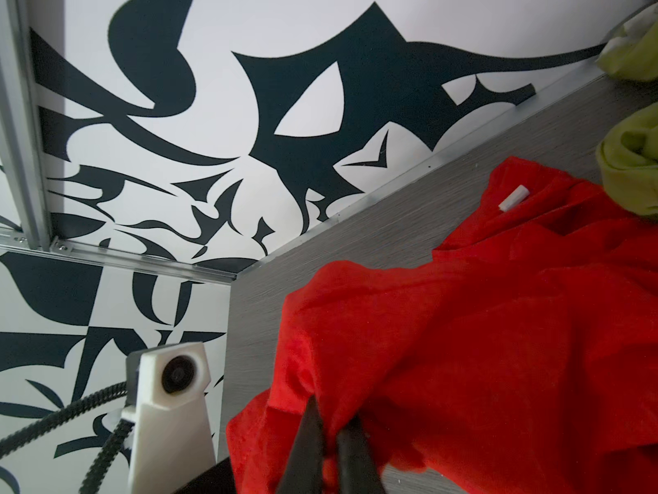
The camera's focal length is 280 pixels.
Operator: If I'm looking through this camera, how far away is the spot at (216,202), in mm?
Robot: about 495 millimeters
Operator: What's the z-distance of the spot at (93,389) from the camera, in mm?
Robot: about 580 millimeters
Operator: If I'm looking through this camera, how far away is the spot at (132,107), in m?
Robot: about 0.321 meters
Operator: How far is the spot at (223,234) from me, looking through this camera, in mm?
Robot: about 600 millimeters
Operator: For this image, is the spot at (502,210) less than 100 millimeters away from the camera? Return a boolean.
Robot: false
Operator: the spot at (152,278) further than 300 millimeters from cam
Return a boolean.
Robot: true
